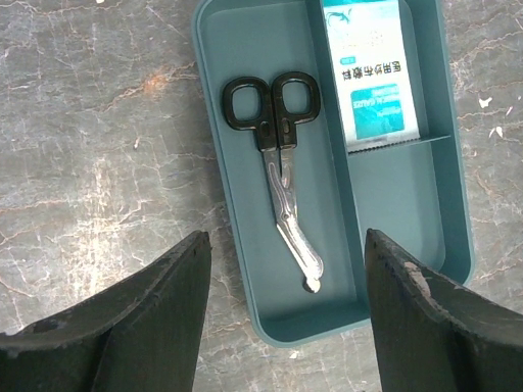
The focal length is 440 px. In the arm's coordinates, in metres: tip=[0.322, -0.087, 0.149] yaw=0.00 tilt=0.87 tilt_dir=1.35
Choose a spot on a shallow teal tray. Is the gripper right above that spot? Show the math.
Shallow teal tray: pixel (391, 189)
Going straight down, the gripper lands at: (235, 205)
Offset right in the image ≈ 0.110 m
Offset up in the image ≈ 0.008 m
Image right, in the arm's axes = (cos(yaw), sin(yaw)) = (cos(0.00), sin(0.00)) = (1.000, 0.000)
Image up, in the arm's axes = (-sin(yaw), cos(yaw)) = (0.000, 1.000)
Move = offset right × image right + offset up × image up = 0.110 × (1.000, 0.000) + 0.008 × (0.000, 1.000) = (0.110, 0.008) m
Target = tip + move = (0.322, -0.087) + (0.110, 0.008) = (0.432, -0.079) m
Length of the move = √(0.110² + 0.008²) = 0.110 m
Lined up (within 0.02 m)? 0.110 ≥ 0.02, so no
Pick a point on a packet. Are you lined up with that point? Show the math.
Packet: pixel (362, 9)
Going straight down, the gripper lands at: (235, 205)
Offset right in the image ≈ 0.081 m
Offset up in the image ≈ 0.125 m
Image right, in the arm's axes = (cos(yaw), sin(yaw)) = (cos(0.00), sin(0.00)) = (1.000, 0.000)
Image up, in the arm's axes = (-sin(yaw), cos(yaw)) = (0.000, 1.000)
Move = offset right × image right + offset up × image up = 0.081 × (1.000, 0.000) + 0.125 × (0.000, 1.000) = (0.081, 0.125) m
Target = tip + move = (0.322, -0.087) + (0.081, 0.125) = (0.403, 0.038) m
Length of the move = √(0.081² + 0.125²) = 0.149 m
Lined up (within 0.02 m)? 0.149 ≥ 0.02, so no
